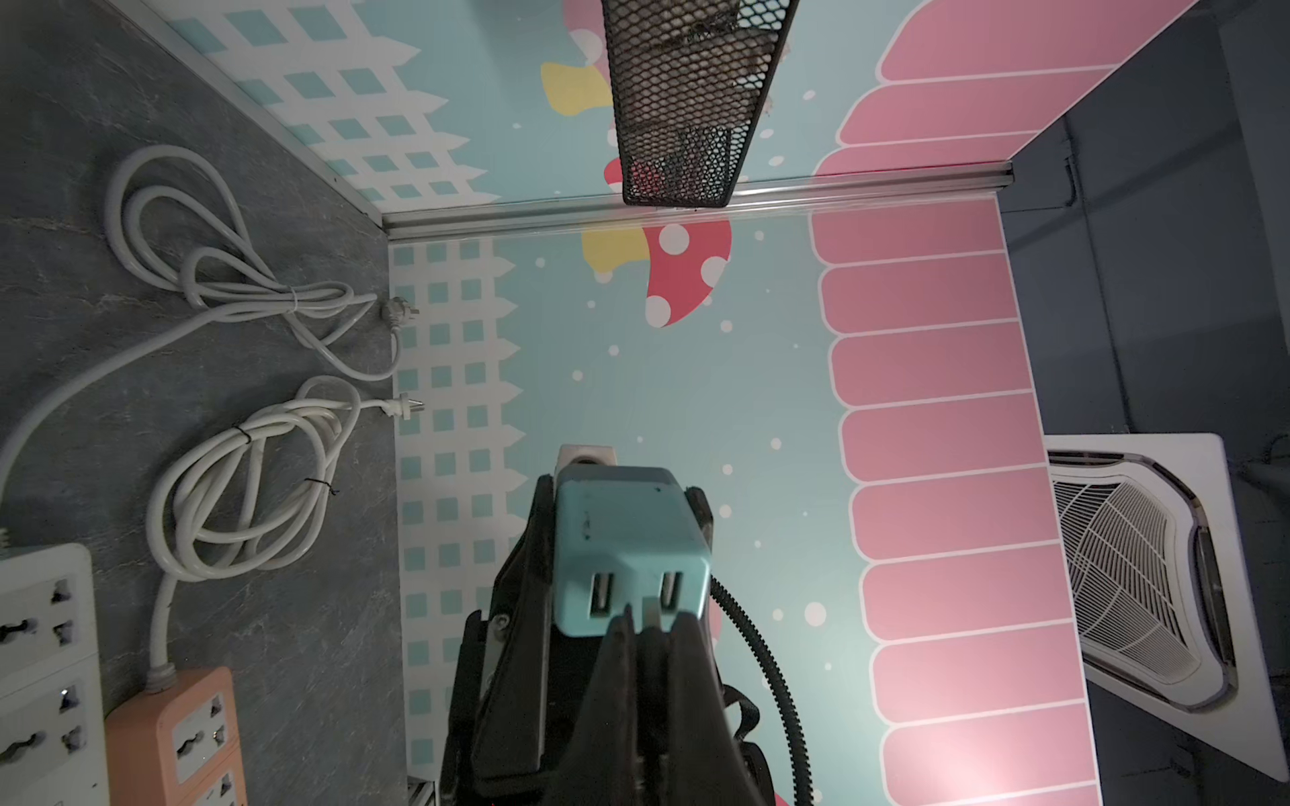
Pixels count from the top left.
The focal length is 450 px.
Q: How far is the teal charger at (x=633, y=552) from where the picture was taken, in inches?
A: 4.6 in.
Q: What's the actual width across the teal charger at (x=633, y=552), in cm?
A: 4.1 cm.
